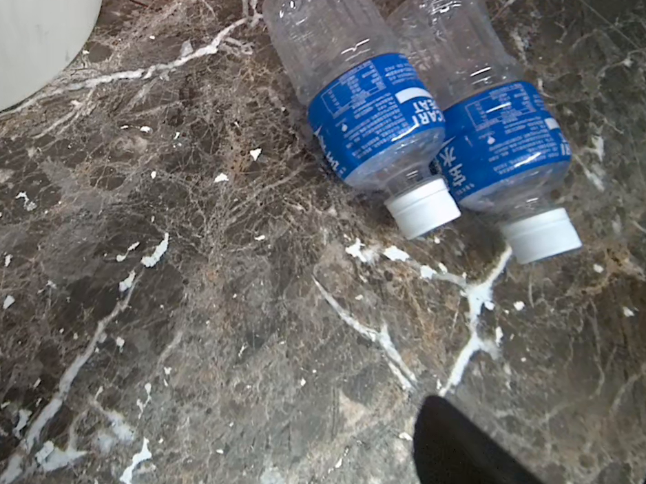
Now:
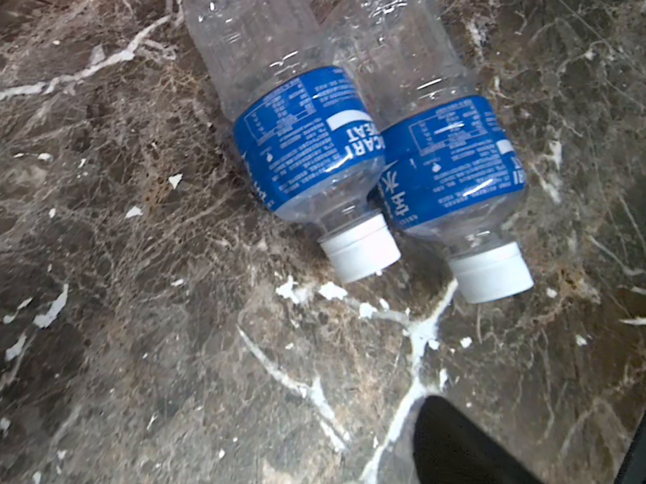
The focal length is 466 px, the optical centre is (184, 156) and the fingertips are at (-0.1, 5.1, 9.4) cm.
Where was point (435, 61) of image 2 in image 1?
[487, 52]
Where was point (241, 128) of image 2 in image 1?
[317, 106]
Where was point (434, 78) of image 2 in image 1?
[487, 66]
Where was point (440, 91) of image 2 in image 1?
[492, 77]
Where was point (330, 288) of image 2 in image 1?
[393, 251]
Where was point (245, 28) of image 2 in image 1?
[317, 25]
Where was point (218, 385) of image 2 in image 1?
[298, 324]
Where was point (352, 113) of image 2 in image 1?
[417, 90]
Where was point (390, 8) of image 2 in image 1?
[445, 8]
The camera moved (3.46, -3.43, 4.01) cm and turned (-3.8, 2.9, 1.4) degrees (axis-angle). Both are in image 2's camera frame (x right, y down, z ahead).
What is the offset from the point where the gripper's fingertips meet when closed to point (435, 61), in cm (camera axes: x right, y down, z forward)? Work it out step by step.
In image 1: (487, 52)
Lens distortion: small
With the camera's turn undone = (487, 52) rotated by (3.8, -2.9, -1.4) degrees = (456, 16)
Parallax in y = 16 - 61 = -45 px
Pixels from centre = 16 - 156 = -140 px
Depth = (focal length * move down - pixels from centre * move ahead) / parallax = (466 * (-3.43) - (-140) * 4.01) / (-45) = (-1598.38 - (-561.4)) / (-45) = -1036.98 / (-45) = 23.0 cm
Right of the camera: about 12.4 cm
Down from the camera: about -4.4 cm
Offset = (right, down, depth) - fingertips = (12.4, -4.4, 23.0) - (-0.1, 5.1, 9.4) = (12.5, -9.5, 13.6) cm
Between the fingers? no
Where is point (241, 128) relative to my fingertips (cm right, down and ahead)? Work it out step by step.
In image 1: (317, 106)
Lens distortion: small
With the camera's turn undone = (317, 106) rotated by (3.8, -2.9, -1.4) degrees = (291, 72)
Parallax in y = 72 - 128 = -56 px
Pixels from centre = 72 - 156 = -84 px
Depth = (focal length * move down - pixels from centre * move ahead) / parallax = (466 * (-3.43) - (-84) * 4.01) / (-56) = (-1598.38 - (-336.84)) / (-56) = -1261.54 / (-56) = 22.5 cm
Right of the camera: about 2.8 cm
Down from the camera: about -1.2 cm
Offset = (right, down, depth) - fingertips = (2.8, -1.2, 22.5) - (-0.1, 5.1, 9.4) = (2.9, -6.3, 13.1) cm
Between the fingers? no
